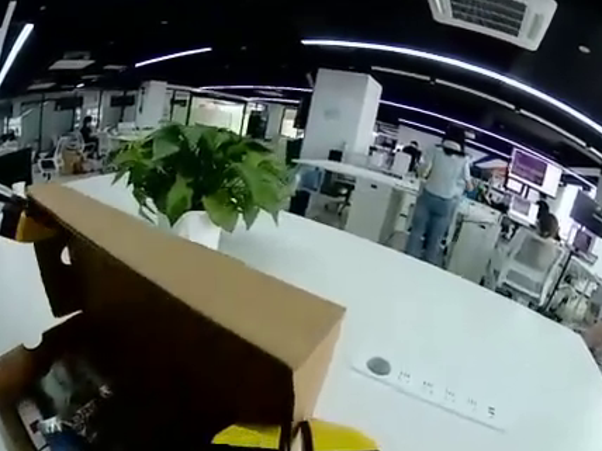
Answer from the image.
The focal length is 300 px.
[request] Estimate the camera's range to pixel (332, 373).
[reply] 383 millimetres.
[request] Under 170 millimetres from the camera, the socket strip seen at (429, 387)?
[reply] No.
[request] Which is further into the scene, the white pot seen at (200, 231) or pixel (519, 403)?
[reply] The white pot seen at (200, 231).
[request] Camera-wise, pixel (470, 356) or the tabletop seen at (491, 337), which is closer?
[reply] Pixel (470, 356).
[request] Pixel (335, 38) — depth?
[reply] 3532 millimetres.
